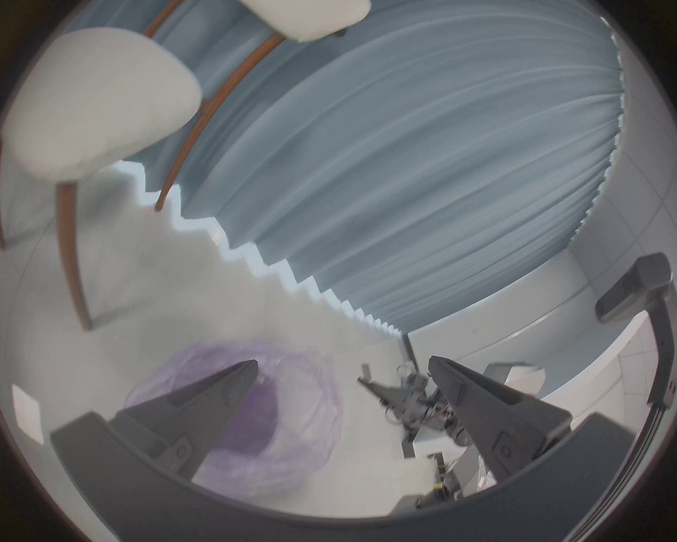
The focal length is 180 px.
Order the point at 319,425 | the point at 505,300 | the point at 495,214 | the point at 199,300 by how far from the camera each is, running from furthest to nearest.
the point at 505,300
the point at 495,214
the point at 319,425
the point at 199,300

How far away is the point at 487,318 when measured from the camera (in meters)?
1.834

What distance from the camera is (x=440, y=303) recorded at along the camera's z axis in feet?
5.396

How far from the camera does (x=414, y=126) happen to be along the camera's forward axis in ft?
1.457

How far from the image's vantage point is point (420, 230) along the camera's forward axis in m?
0.814

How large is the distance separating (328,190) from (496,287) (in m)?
2.214

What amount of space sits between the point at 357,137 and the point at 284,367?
792 mm

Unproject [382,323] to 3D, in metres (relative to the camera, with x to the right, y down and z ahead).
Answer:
(0.459, 0.544, 1.825)

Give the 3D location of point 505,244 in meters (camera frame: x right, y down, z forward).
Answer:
(1.189, -0.189, 1.013)

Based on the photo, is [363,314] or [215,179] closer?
[215,179]

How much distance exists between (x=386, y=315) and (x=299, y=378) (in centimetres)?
114.3

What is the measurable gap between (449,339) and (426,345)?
1.002 ft

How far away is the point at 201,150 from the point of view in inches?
15.32

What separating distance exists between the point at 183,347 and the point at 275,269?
53.3 cm

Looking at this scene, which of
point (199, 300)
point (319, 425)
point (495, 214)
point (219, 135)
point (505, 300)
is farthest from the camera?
point (505, 300)

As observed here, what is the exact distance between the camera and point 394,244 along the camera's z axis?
2.842 feet

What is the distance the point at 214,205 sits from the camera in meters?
0.538

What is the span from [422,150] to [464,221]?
1.513 feet

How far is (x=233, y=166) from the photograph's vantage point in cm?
41.7

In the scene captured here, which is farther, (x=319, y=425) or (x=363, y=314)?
(x=363, y=314)

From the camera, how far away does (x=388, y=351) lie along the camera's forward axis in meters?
1.644

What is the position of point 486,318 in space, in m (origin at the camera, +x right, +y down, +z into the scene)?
(1.833, 0.582, 1.847)

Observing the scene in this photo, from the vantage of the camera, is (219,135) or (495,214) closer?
(219,135)
